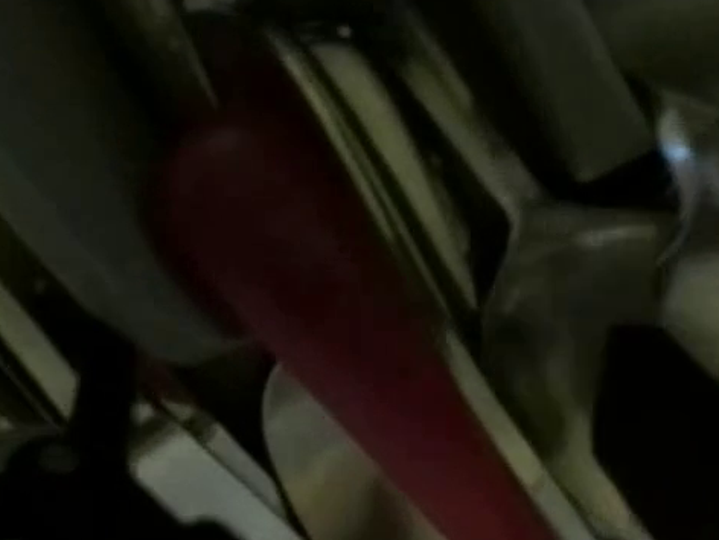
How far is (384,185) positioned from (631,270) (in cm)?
3.6

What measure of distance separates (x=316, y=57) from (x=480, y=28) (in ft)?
0.085

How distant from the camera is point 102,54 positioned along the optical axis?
0.149 meters

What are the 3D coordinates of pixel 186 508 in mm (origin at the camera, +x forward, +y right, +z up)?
(182, -28, -39)

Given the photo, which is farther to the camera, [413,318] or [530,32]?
[413,318]

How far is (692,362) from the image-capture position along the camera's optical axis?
15.6 centimetres

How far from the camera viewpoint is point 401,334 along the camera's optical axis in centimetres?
16.9

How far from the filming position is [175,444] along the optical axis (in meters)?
0.175

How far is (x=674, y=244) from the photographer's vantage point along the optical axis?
0.158m

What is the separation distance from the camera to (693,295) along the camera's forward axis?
0.526 feet

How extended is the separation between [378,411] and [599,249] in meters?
0.040

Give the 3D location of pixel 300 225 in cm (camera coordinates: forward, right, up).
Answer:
(15.4, -0.8, 0.6)

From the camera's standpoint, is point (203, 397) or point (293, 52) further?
point (203, 397)

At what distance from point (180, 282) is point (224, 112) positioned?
24 mm

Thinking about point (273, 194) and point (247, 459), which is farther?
point (247, 459)

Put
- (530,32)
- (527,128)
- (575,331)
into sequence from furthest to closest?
(575,331) → (527,128) → (530,32)

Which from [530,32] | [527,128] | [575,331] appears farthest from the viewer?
[575,331]

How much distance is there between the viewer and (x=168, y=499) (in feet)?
0.590

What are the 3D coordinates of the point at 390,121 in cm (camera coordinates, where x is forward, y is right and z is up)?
(15.9, 0.4, 2.1)

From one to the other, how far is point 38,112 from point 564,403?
9.2 centimetres

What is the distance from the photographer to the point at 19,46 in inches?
5.20

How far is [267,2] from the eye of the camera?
152mm

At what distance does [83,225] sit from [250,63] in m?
0.035
